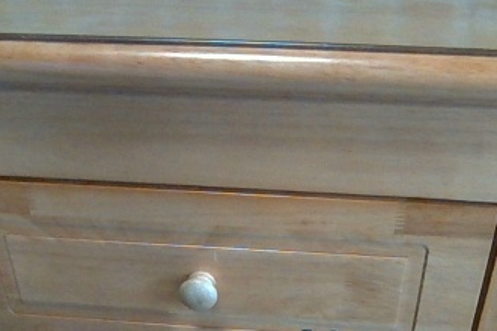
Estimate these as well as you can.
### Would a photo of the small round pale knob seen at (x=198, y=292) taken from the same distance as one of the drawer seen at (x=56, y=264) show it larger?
No.

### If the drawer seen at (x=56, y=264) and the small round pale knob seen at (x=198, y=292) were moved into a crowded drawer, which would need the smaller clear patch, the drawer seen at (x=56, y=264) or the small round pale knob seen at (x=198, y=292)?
The small round pale knob.

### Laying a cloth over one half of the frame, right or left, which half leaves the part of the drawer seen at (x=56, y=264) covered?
Left.

